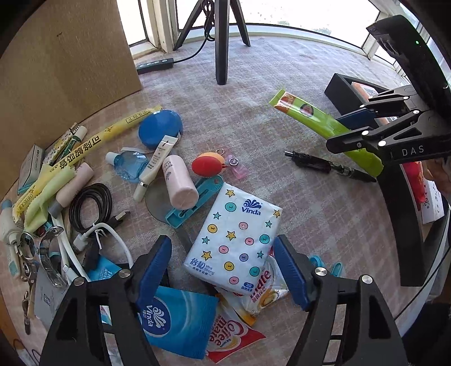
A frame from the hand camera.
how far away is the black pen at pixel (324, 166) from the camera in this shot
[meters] 0.167 m
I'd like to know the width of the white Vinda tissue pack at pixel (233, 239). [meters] 0.052 m
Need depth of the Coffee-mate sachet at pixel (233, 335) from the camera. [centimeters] 11.0 cm
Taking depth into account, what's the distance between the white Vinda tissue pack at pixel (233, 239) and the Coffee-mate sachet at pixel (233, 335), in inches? 3.6 in
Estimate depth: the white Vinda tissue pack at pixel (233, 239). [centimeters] 11.6 cm
